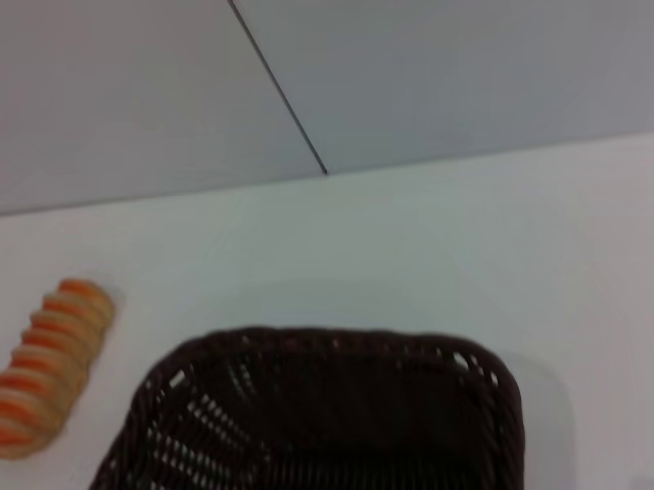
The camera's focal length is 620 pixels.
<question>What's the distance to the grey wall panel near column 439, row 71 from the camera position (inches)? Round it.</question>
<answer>16 in.</answer>
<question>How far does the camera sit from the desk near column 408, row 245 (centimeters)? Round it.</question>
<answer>44 cm.</answer>
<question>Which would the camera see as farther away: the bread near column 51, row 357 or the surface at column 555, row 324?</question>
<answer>The bread near column 51, row 357.</answer>
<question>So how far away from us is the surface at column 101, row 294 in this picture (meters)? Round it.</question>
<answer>0.50 m.</answer>
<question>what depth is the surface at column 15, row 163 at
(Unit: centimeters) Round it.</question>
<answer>59 cm.</answer>
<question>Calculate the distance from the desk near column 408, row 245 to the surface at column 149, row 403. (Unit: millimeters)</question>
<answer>210 mm.</answer>
